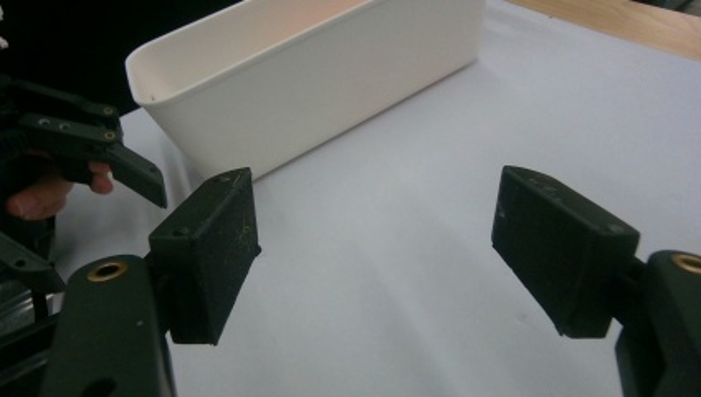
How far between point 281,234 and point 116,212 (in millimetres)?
161

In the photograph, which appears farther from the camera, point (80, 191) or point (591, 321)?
point (80, 191)

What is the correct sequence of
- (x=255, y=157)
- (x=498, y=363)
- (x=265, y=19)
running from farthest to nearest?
(x=265, y=19) → (x=255, y=157) → (x=498, y=363)

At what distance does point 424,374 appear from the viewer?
6.89 inches

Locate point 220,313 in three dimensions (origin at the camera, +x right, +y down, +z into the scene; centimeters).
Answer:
(-2.9, 2.6, 7.9)

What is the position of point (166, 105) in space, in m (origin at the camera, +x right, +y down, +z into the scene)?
(-0.110, -0.056, 0.213)

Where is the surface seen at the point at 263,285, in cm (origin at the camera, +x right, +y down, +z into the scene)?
(-5.5, 5.5, 22.8)

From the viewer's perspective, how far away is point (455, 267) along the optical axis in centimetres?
20.8

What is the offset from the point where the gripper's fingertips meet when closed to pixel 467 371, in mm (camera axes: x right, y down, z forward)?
(47, 77, 59)

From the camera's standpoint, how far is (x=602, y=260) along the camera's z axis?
0.071m

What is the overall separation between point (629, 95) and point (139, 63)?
367 mm

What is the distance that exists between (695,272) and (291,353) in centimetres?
17.7

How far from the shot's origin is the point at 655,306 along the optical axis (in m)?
0.062

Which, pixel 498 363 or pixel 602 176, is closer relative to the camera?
pixel 498 363

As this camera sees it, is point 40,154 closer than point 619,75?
Yes

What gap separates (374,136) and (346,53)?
71 mm

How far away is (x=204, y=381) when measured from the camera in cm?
19.6

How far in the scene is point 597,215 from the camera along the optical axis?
2.93 inches

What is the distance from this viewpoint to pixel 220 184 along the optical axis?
92 millimetres

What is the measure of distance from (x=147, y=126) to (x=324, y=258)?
0.907 feet

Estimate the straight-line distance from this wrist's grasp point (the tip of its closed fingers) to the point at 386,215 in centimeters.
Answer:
13.1

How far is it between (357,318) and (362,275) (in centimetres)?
2.7

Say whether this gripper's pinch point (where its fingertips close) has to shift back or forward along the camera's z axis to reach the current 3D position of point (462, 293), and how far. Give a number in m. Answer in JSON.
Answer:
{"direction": "forward", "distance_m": 0.084}

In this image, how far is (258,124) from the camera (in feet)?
0.833

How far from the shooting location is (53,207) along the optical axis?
23.9 centimetres

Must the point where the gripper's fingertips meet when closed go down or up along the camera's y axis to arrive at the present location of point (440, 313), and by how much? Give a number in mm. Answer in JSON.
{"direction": "down", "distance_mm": 55}

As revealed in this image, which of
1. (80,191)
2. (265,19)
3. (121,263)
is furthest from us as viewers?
(80,191)
